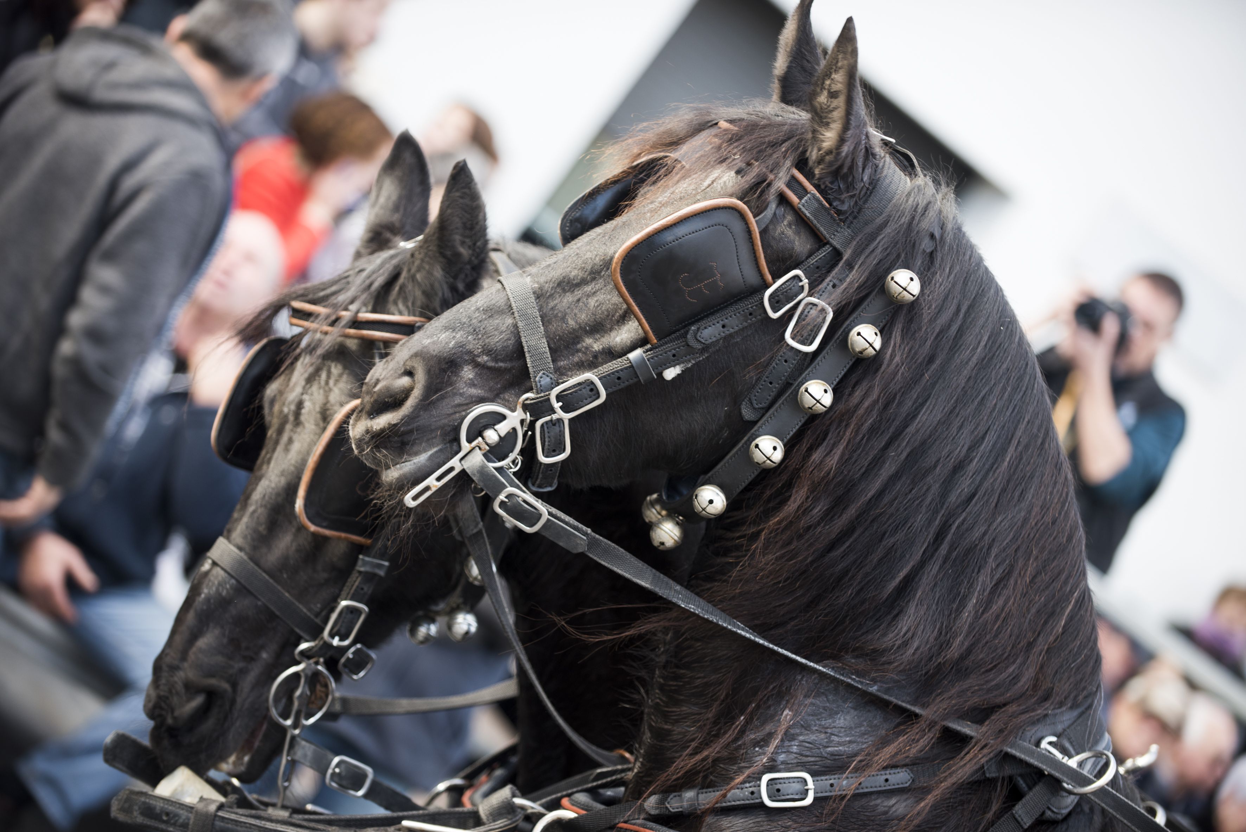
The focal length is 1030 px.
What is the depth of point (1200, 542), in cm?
305.4
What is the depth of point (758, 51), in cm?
325.5
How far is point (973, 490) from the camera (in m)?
1.11
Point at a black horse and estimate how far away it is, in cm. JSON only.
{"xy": [426, 567], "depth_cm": 134.1}
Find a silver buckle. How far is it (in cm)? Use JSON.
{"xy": [1075, 762], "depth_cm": 110.5}
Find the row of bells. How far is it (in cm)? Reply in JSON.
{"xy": [773, 446], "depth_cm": 106.5}
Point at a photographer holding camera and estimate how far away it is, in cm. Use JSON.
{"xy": [1115, 404], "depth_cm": 267.0}
